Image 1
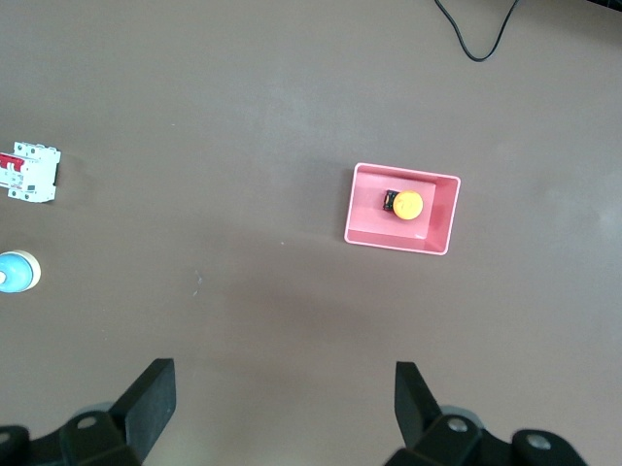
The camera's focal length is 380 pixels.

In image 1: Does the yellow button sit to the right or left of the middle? right
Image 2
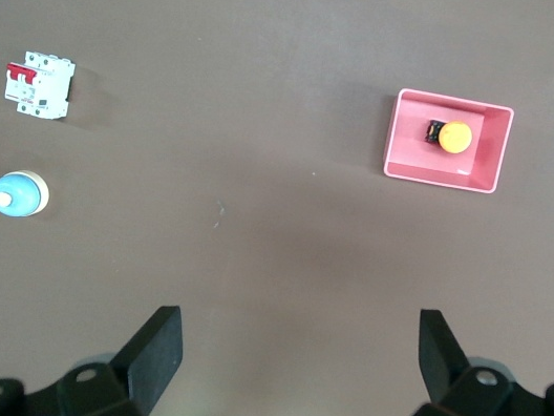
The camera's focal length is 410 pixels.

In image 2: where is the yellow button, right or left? right
